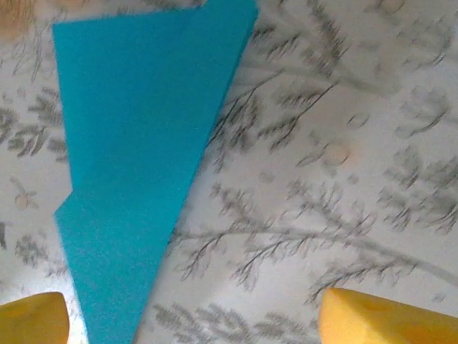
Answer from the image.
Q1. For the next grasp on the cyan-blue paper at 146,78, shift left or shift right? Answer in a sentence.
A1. It's left for the cyan-blue paper at 146,78.

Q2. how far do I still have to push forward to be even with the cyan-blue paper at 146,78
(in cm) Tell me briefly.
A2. 8.6 cm along the approach axis.

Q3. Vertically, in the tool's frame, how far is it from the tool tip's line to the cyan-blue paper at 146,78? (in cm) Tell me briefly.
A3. Target offset 4.1 cm up.

